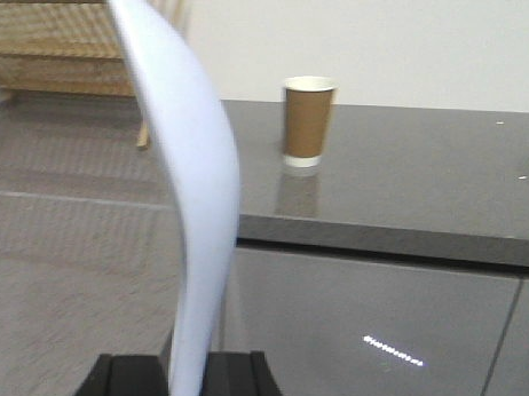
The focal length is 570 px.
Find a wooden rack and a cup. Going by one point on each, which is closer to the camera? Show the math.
Wooden rack: at (49, 45), depth ≈ 110.1 cm
Cup: at (309, 94), depth ≈ 86.5 cm
Depths: 86.5 < 110.1
Answer: cup
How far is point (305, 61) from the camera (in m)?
1.245
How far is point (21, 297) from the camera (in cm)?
64.2
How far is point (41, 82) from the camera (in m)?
1.254
